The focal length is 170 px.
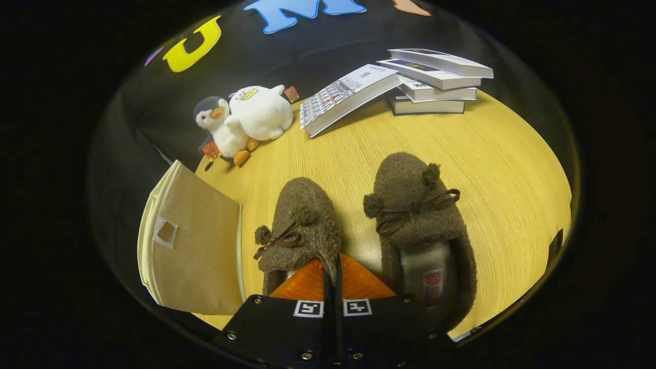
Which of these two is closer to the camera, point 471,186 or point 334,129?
point 471,186

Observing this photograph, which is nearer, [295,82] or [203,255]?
[203,255]

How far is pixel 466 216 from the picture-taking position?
16.0 centimetres

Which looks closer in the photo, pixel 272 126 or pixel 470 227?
pixel 470 227

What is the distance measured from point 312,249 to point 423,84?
364 mm

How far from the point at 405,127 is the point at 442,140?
0.07 meters

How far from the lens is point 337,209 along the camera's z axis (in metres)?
0.23

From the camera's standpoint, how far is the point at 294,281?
0.10 meters

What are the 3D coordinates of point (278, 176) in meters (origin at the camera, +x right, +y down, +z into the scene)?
(-0.109, -0.033, 0.324)

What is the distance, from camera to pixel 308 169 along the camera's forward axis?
11.73 inches

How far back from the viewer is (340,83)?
344mm

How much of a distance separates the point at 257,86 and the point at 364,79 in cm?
29.0

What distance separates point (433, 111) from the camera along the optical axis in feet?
0.84

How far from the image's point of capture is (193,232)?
0.574 ft

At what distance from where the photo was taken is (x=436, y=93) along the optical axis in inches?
8.52

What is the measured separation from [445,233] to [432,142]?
0.658 ft

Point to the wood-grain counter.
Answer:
(512,169)

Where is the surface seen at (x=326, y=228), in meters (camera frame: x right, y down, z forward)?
(-0.006, 0.038, 0.142)
